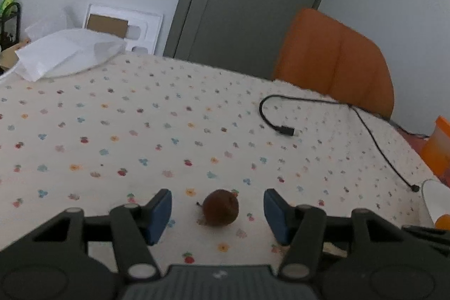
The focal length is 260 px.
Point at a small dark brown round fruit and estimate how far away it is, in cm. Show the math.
Location: (221, 204)
Endpoints: (203, 210), (238, 204)
Size in the image = √((238 - 203)² + (210 - 204)²) = 36 px
Real size ≈ 2.3 cm
Distance from the camera = focal length · real size / size in the image = 260 · 2.3 / 36 = 16.6 cm
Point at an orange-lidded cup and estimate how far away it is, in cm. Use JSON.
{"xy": [441, 157], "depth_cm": 39.8}
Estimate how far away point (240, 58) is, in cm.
167.8
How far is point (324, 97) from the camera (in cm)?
49.0
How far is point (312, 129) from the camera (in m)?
0.352
